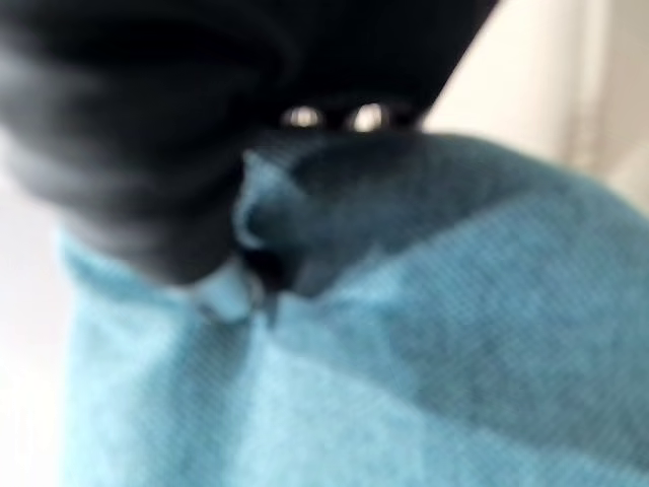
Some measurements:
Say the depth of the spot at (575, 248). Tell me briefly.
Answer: Roughly 8.0 cm from the viewpoint.
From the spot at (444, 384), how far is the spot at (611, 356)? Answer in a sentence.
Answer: The distance is about 4.3 cm.
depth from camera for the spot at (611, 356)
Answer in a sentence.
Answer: The depth is 8.3 cm.
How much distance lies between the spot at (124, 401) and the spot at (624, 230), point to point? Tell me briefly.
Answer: ~14.1 cm
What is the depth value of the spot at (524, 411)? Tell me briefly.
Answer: Approximately 8.6 cm.
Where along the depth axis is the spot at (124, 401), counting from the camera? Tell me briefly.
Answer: Estimated at 9.2 cm.
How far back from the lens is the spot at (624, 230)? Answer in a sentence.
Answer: It's 8.0 cm away.
